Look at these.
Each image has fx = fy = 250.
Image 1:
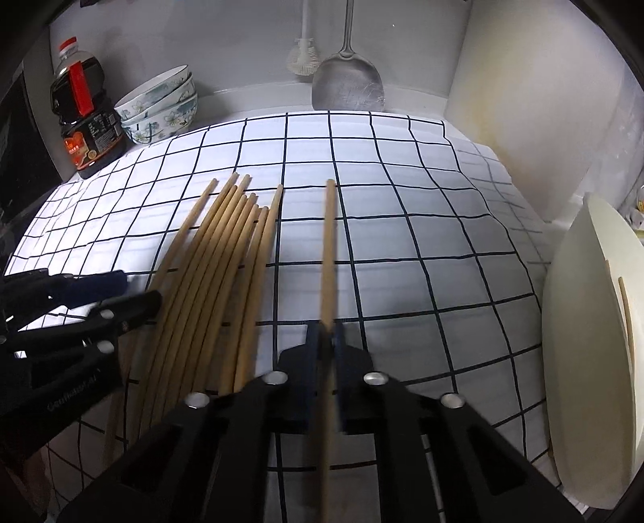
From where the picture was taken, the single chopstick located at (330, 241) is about 16.4cm away.
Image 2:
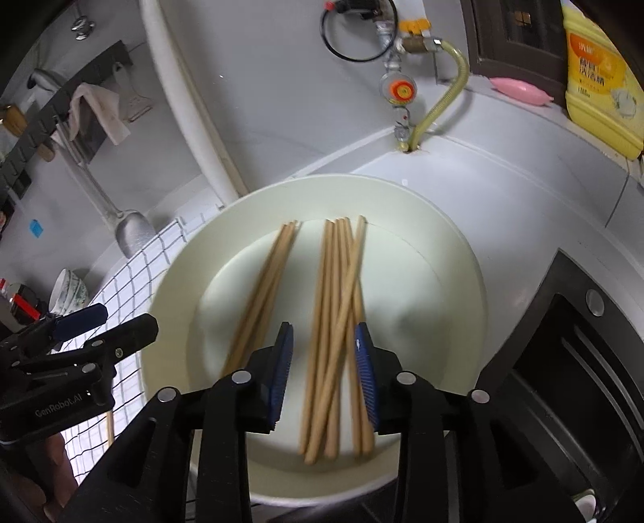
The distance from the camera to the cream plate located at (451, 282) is 18.5cm.
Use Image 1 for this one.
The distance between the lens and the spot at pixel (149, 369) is 10.8cm.
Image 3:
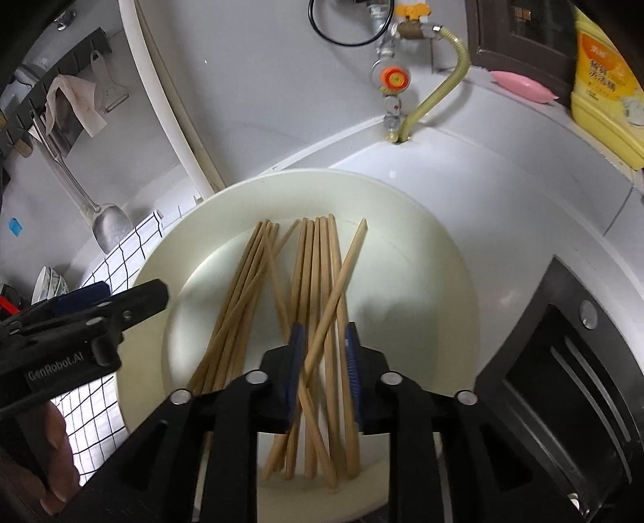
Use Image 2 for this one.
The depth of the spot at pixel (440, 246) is 19.4cm.
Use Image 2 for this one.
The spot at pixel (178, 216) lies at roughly 47.4cm from the camera.
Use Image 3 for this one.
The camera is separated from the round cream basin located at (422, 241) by 18.4cm.
